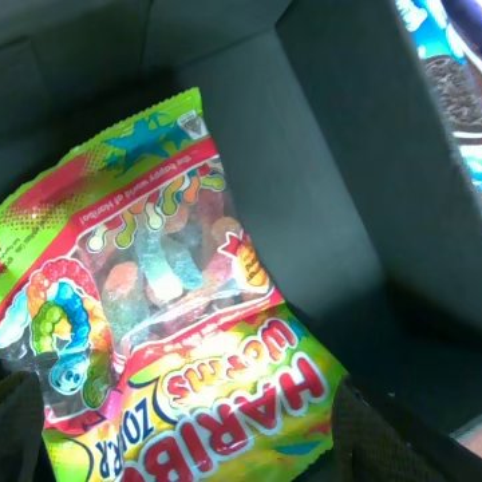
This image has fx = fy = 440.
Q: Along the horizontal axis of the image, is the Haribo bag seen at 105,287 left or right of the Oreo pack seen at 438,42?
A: left
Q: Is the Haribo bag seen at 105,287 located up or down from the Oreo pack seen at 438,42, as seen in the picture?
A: down
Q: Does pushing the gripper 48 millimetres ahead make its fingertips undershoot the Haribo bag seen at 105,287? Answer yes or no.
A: yes
